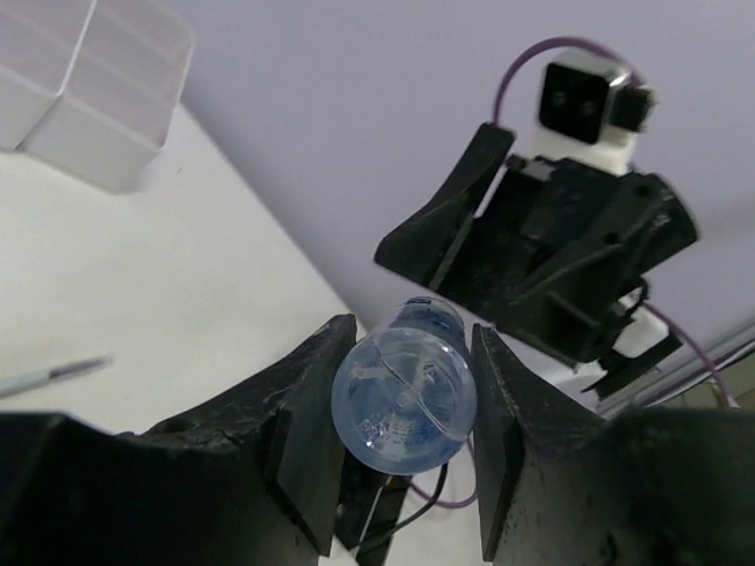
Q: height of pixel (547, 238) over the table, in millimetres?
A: about 316 mm
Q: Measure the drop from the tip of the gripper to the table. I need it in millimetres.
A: about 277 mm
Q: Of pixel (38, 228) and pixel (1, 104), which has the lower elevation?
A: pixel (38, 228)
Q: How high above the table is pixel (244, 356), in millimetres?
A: about 0 mm
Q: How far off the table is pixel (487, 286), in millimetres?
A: about 276 mm
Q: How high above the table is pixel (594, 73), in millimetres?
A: about 387 mm
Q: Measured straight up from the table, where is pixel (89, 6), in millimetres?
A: about 113 mm
